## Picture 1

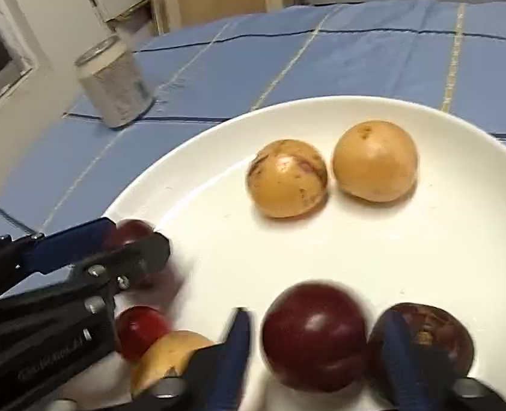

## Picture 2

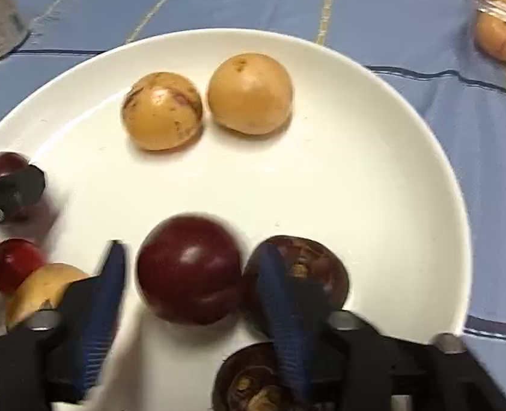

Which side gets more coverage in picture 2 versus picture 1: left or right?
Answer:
right
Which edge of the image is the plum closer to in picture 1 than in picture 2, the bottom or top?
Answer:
bottom
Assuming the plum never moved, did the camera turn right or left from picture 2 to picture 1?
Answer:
left
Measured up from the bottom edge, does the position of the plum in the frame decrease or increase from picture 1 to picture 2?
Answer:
increase
